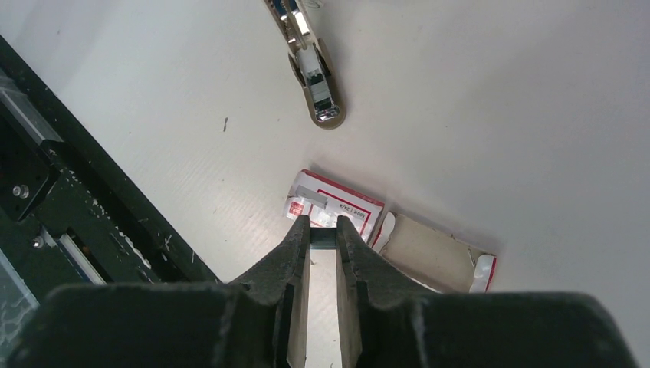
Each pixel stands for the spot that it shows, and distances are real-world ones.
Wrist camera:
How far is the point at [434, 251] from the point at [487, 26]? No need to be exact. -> 16 centimeters.
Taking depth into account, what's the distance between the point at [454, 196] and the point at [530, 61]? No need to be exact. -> 11 centimeters.
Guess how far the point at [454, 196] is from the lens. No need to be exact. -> 23 centimeters.
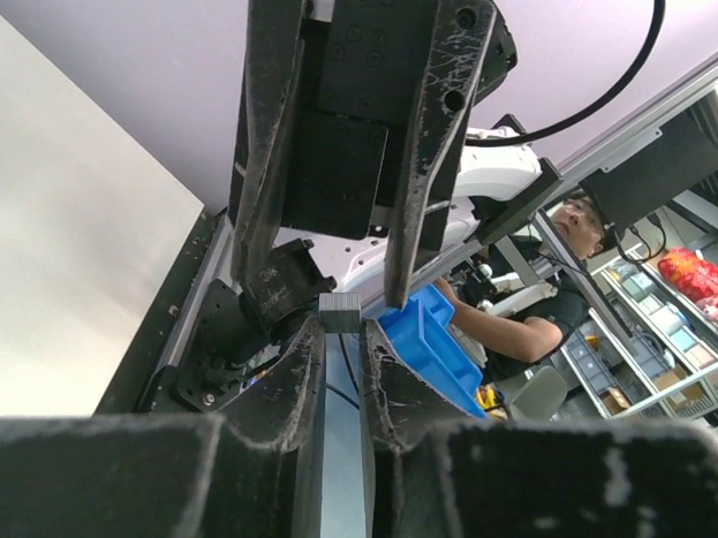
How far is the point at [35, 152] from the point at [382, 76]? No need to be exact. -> 45 centimeters.
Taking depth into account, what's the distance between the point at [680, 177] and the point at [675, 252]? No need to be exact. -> 352 centimeters.
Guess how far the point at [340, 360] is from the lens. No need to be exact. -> 77 centimeters.
